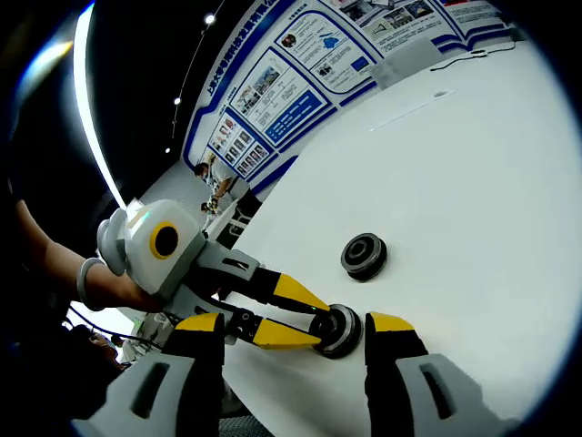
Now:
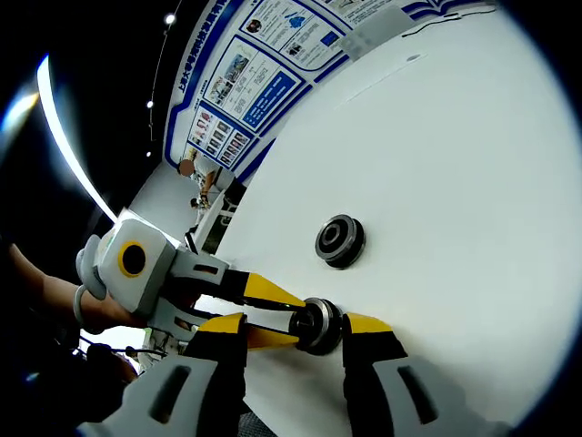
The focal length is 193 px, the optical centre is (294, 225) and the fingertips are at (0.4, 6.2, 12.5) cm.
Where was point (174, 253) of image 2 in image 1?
[203, 243]
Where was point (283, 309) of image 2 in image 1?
[307, 311]
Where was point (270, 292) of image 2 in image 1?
[299, 294]
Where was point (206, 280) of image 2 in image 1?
[235, 275]
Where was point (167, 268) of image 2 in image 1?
[194, 256]
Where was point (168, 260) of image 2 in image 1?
[197, 249]
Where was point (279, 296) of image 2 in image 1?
[307, 298]
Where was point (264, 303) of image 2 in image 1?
[291, 304]
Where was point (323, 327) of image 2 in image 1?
[345, 331]
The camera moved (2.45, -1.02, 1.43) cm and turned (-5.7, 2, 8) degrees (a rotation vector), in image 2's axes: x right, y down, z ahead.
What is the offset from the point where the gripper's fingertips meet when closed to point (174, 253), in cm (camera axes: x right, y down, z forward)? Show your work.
Same point in image 1: (203, 243)
Lens distortion: too large to triangulate
Depth by eye: about 14.9 cm
Right of the camera: about -10.9 cm
Down from the camera: about 2.6 cm
Offset = (right, down, depth) - fingertips = (-10.9, 2.6, 14.9) - (0.4, 6.2, 12.5) = (-11.3, -3.6, 2.4) cm
If I closed now, would that point be between the fingertips? no
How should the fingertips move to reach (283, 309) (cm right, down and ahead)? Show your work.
Same point in image 1: (307, 311)
Lens distortion: too large to triangulate
Depth by eye: about 13.6 cm
Right of the camera: about -0.9 cm
Down from the camera: about 6.3 cm
Offset = (right, down, depth) - fingertips = (-0.9, 6.3, 13.6) - (0.4, 6.2, 12.5) = (-1.3, 0.1, 1.1) cm
If I closed now, would that point be between the fingertips? maybe
